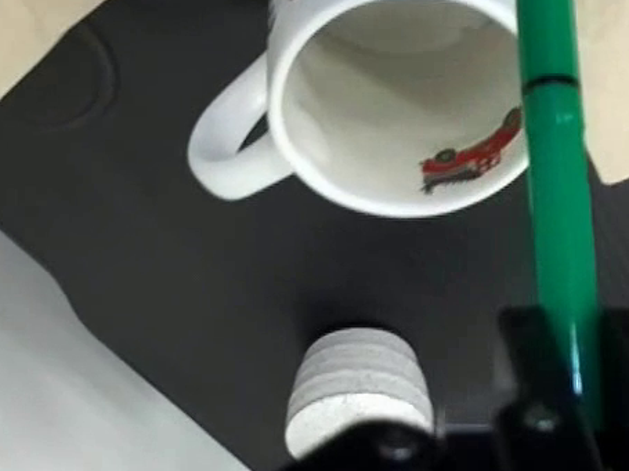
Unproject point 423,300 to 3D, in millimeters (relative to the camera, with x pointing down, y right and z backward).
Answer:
(35, 59, -539)

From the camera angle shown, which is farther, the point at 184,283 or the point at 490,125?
the point at 184,283

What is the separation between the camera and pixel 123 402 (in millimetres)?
637

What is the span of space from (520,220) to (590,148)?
5.5 centimetres

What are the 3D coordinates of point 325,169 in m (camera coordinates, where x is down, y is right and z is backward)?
(-0.021, 0.004, -0.326)

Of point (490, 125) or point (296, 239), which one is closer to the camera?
point (490, 125)

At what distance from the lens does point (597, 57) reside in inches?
16.70

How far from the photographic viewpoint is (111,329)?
1.821ft

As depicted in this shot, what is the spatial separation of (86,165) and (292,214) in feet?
0.32

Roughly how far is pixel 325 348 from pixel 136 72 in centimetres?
18.8

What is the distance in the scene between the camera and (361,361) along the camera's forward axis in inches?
20.79

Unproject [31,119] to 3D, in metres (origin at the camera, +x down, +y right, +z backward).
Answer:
(-0.050, -0.122, -0.453)

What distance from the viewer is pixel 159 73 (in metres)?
0.44

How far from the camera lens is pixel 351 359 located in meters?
0.53

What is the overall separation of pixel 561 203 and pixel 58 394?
1.599 ft

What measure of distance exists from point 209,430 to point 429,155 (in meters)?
0.33

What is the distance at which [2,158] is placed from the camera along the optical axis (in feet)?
1.53

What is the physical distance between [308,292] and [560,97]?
0.36m

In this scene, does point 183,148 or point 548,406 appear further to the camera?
point 183,148

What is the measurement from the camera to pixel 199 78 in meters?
0.44

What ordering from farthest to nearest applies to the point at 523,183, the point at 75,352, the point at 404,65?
the point at 75,352
the point at 523,183
the point at 404,65

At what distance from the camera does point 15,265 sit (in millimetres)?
585

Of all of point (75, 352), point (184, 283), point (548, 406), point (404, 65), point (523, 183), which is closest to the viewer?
point (548, 406)
